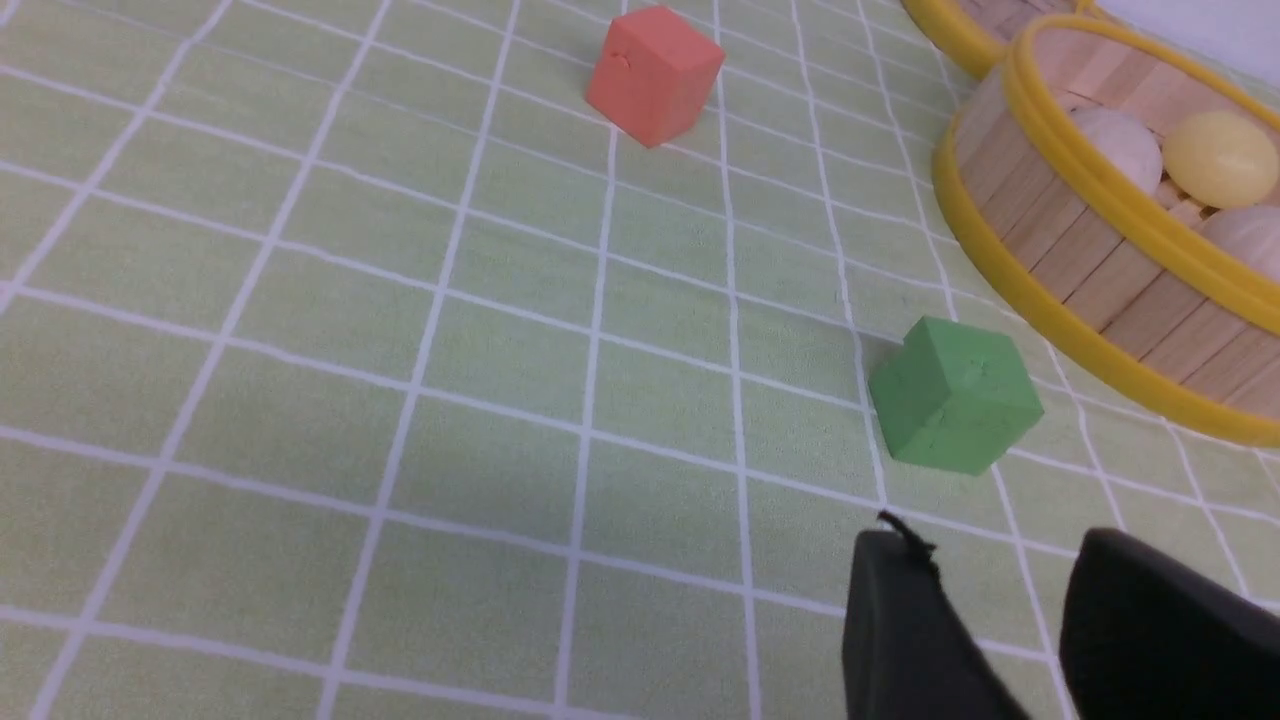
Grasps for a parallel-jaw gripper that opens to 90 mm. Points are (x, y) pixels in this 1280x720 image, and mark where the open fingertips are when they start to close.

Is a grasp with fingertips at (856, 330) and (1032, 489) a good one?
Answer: Yes

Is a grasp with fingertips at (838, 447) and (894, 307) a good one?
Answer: No

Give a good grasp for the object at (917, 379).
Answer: [[825, 347], [1046, 478]]

